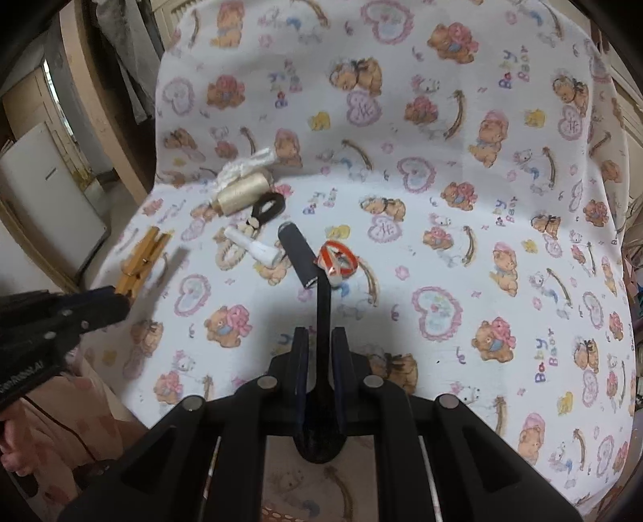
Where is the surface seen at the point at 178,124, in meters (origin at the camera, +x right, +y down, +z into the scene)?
(-0.126, -0.130, 0.163)

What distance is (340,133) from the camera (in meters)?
0.168

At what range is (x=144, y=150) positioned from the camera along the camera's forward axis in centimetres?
51.7

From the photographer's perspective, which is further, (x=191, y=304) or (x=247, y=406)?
(x=191, y=304)

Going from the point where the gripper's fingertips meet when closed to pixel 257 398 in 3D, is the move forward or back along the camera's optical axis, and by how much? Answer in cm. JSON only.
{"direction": "back", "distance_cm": 6.0}

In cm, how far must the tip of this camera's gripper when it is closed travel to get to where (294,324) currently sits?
2.2

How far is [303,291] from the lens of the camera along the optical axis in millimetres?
155

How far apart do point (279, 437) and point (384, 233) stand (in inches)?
5.90

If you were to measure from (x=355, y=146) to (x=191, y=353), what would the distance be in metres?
0.194

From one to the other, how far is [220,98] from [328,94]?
85mm

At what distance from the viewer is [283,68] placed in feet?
0.422

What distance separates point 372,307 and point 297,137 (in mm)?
143

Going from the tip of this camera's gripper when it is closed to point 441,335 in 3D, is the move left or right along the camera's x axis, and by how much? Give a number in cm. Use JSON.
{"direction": "right", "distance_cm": 6.9}

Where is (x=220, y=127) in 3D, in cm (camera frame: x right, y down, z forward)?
(-8.5, -12.2, 17.2)

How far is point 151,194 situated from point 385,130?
0.987 feet

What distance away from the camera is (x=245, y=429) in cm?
5.6

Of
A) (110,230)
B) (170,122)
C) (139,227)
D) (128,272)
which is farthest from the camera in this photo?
(110,230)

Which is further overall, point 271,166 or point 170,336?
point 271,166

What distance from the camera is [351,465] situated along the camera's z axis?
0.092 m

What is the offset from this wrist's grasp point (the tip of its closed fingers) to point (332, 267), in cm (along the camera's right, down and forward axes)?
(0.6, -3.8, 1.0)

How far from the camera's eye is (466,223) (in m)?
0.173

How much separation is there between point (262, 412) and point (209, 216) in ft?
0.645

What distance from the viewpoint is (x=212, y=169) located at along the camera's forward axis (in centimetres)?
23.2

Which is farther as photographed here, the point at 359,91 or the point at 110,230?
the point at 110,230

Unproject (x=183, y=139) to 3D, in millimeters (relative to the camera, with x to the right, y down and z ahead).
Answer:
(-127, -123, 179)

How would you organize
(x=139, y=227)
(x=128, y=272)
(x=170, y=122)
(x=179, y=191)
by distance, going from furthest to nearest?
(x=179, y=191)
(x=139, y=227)
(x=170, y=122)
(x=128, y=272)

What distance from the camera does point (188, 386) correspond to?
124 mm
